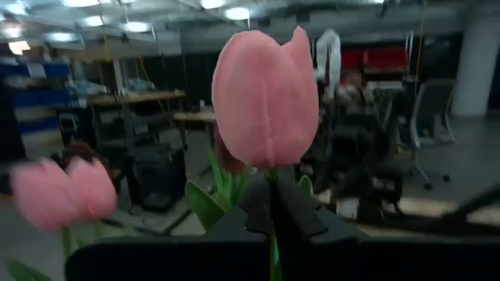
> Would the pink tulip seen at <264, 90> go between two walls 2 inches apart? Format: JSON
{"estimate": true}
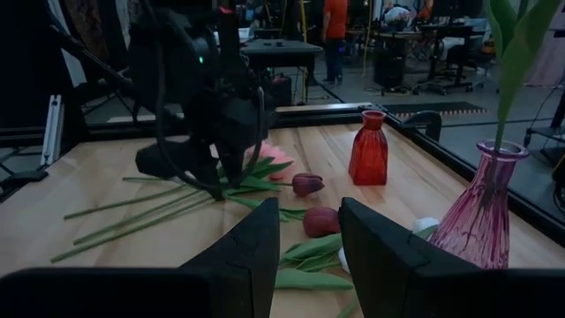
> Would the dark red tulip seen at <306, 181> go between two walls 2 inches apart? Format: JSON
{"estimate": true}
